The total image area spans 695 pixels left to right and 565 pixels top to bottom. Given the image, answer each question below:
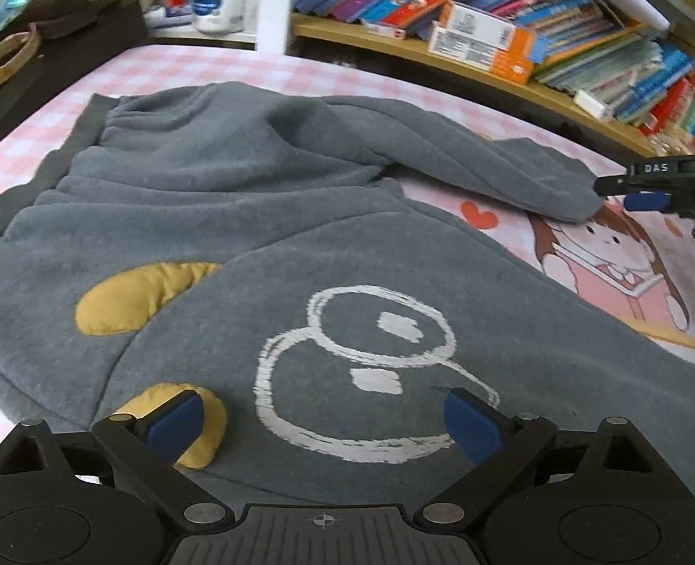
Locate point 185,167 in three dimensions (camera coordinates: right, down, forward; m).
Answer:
(-0.108, -0.078, 0.250)

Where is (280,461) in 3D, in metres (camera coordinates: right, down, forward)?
(-0.028, 0.076, 0.160)

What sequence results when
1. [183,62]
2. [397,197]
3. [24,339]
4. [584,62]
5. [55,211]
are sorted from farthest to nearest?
[584,62] > [183,62] > [397,197] > [55,211] > [24,339]

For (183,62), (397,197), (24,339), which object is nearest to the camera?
(24,339)

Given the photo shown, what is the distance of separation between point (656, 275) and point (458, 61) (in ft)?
1.20

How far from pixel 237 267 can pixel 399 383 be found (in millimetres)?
106

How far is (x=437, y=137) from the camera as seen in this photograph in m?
0.29

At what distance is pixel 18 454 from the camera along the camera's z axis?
0.212 feet

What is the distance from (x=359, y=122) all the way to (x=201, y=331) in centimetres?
18.5

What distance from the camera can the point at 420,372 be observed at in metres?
0.21

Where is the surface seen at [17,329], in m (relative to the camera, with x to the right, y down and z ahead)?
(-0.172, 0.023, 0.161)

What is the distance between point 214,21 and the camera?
0.49m

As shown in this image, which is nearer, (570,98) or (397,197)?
(397,197)

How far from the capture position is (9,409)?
13.9 cm

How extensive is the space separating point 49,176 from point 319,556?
295 mm

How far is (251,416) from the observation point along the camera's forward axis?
0.17 metres

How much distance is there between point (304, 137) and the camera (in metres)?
0.26

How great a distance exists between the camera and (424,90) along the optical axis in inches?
18.97

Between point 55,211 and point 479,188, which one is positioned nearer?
point 55,211

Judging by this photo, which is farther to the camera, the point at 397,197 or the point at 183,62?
the point at 183,62

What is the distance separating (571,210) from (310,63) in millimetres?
359

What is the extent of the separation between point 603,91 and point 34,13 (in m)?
0.83

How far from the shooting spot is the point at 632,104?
0.52 m
